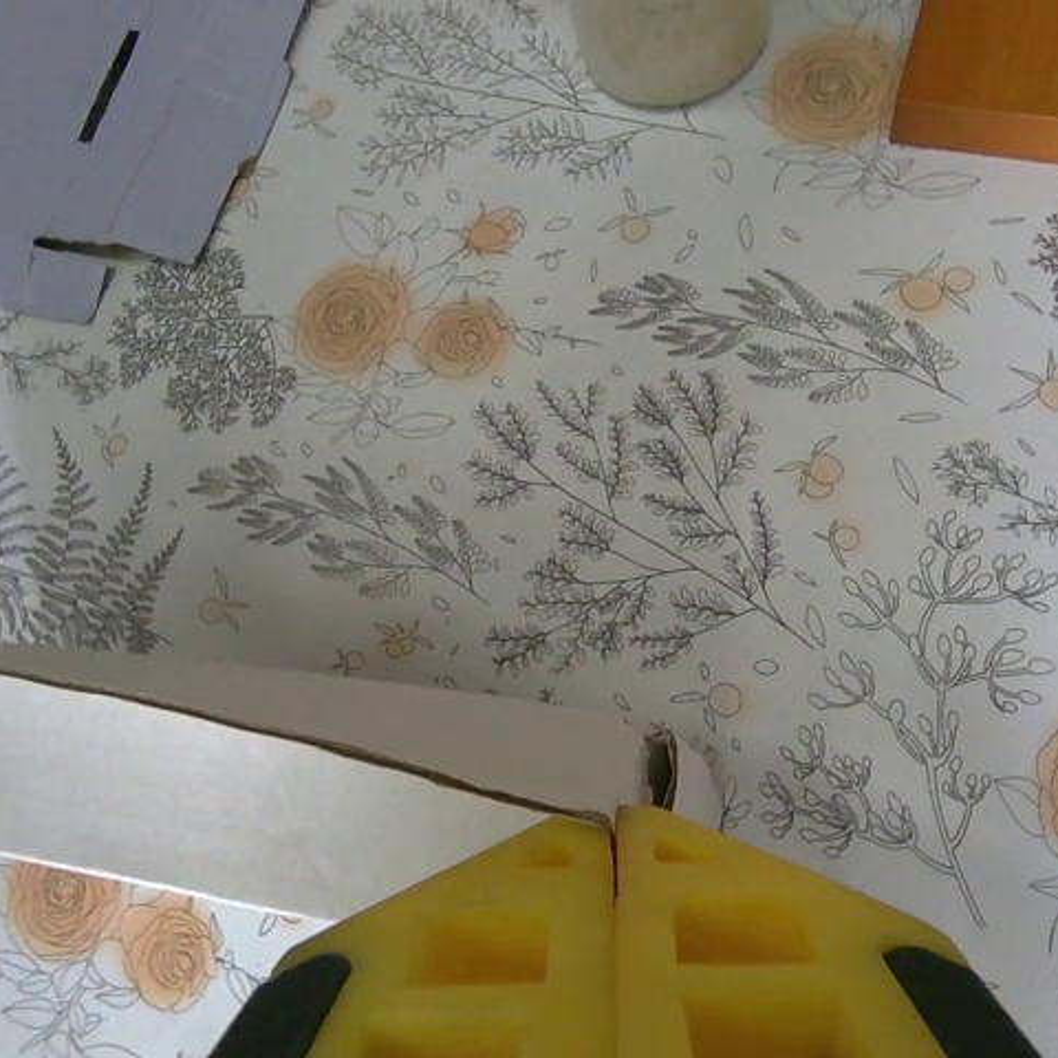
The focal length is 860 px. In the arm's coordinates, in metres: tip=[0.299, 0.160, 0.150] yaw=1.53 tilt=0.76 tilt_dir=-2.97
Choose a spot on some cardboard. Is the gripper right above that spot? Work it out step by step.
Cardboard: at (100, 122)
Going straight down, the gripper lands at: (710, 820)
Offset right in the image: about -0.212 m
Offset up in the image: about 0.248 m
Image right, in the arm's axes = (cos(yaw), sin(yaw)) = (cos(1.53), sin(1.53)) = (0.041, 0.999)
Image up, in the arm's axes = (-sin(yaw), cos(yaw)) = (-0.999, 0.041)
Move = offset right * image right + offset up * image up = -0.212 * (0.041, 0.999) + 0.248 * (-0.999, 0.041) = (-0.256, -0.202) m
Goal = tip + move = (0.299, 0.160) + (-0.256, -0.202) = (0.043, -0.042) m
Length of the move = sqrt((-0.256)^2 + (-0.202)^2) = 0.326 m
Lined up (within 0.02 m)? 0.326 >= 0.02, so no
